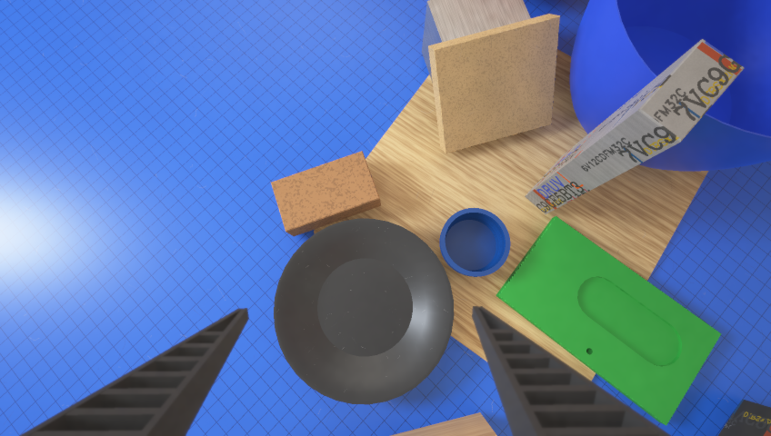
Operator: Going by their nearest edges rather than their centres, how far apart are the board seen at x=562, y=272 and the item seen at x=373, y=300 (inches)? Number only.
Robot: 1.7
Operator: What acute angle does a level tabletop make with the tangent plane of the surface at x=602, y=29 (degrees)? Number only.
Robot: 88
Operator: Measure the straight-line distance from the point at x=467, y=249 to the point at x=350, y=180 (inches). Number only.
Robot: 4.7
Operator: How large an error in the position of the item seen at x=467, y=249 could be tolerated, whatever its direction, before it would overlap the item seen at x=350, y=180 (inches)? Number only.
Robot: 2.3
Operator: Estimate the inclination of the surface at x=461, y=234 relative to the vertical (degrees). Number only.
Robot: 90
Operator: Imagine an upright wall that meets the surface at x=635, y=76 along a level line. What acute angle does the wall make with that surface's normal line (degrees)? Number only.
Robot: 89
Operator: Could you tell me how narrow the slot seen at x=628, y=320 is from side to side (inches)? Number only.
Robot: 1.5
